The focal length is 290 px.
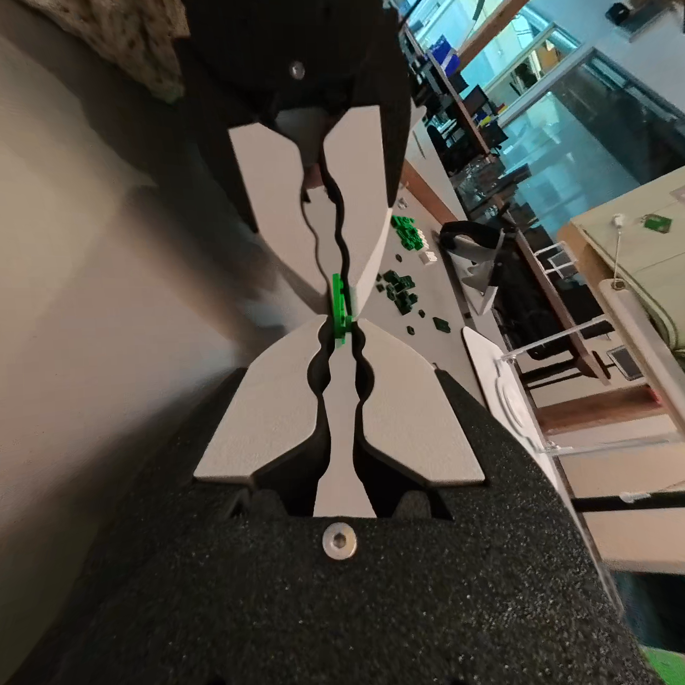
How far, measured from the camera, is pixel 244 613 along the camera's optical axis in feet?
0.136

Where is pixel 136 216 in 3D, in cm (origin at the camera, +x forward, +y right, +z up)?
(13.7, -9.8, 6.0)

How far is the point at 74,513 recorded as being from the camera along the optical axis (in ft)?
0.277

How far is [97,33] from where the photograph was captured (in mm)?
153

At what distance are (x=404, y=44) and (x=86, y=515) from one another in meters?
5.067

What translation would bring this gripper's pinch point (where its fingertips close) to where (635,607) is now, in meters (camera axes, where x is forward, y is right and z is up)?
(2.378, 2.571, -2.337)

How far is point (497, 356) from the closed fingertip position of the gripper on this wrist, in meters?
0.412

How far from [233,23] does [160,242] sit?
91mm

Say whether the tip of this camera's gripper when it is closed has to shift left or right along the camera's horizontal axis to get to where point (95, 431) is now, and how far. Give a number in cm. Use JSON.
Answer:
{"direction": "left", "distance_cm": 8.2}

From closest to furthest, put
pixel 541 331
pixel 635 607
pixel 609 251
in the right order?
pixel 609 251 < pixel 541 331 < pixel 635 607

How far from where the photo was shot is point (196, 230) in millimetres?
158

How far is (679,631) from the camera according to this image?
2343mm

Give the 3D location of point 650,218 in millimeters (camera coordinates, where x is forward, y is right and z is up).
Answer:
(322, 346, 139)

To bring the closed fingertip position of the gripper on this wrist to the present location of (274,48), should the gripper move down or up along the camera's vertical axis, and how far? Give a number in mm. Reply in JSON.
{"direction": "up", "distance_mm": 102}

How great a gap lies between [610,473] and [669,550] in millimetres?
622

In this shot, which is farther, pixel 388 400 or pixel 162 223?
pixel 162 223

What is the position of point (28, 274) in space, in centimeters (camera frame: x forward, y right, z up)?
(10.0, -10.9, 2.4)

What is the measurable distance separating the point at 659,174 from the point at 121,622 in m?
5.225

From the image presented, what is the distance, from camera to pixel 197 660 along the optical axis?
38mm

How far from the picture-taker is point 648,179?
3.327m

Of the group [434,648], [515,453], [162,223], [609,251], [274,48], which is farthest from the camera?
[609,251]

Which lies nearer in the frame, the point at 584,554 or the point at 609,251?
the point at 584,554

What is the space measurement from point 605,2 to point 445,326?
693.9cm

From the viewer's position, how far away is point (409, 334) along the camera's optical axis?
0.946 ft

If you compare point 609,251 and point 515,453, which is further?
point 609,251

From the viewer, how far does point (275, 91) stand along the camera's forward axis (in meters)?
0.115

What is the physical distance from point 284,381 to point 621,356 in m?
3.029
